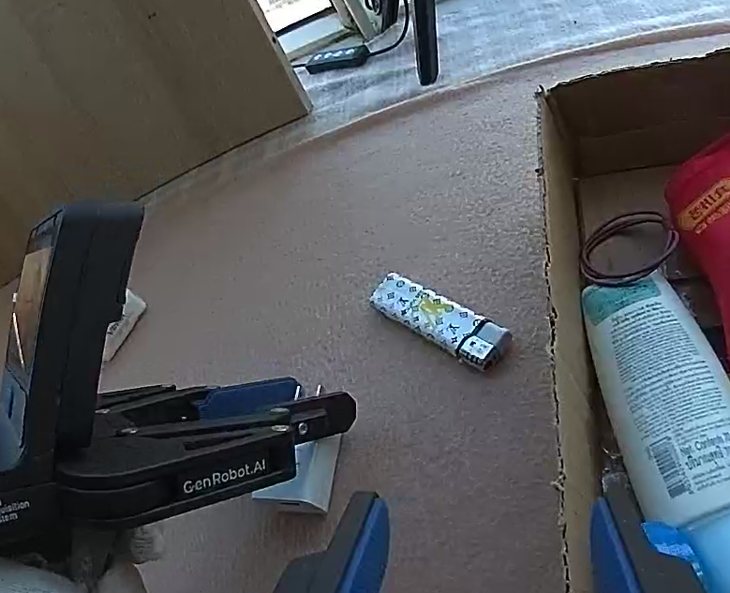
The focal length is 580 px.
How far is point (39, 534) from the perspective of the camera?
0.155 metres

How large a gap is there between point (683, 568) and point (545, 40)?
425 mm

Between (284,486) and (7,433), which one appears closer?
(7,433)

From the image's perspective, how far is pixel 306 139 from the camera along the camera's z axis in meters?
0.474

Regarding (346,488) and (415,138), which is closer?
(346,488)

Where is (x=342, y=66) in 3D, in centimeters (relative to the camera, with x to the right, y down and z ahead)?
(-2.9, -22.0, 52.6)

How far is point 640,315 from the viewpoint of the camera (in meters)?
0.207

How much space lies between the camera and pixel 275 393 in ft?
0.933

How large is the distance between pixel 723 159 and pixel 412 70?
0.304 m

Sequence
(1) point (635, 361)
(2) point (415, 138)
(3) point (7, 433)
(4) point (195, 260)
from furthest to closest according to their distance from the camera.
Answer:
(4) point (195, 260) > (2) point (415, 138) > (1) point (635, 361) > (3) point (7, 433)

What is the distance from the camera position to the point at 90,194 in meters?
0.581

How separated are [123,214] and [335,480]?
16.2 centimetres

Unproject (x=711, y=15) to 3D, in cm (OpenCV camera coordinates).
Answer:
(25.0, -22.8, 34.8)

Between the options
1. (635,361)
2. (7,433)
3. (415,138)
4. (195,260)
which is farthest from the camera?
(195,260)

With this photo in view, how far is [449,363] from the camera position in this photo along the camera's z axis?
27.7cm

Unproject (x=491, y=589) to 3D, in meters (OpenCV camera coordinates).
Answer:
(0.047, 0.117, 0.205)

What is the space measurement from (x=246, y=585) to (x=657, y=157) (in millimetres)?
309

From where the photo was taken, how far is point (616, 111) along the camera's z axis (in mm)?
263

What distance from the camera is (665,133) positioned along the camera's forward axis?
26.4 cm

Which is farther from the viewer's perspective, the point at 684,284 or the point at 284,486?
the point at 284,486

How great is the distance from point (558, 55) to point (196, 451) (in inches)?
14.22

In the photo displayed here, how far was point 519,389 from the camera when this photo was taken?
25.0 centimetres

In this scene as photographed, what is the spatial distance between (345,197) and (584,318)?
211 millimetres
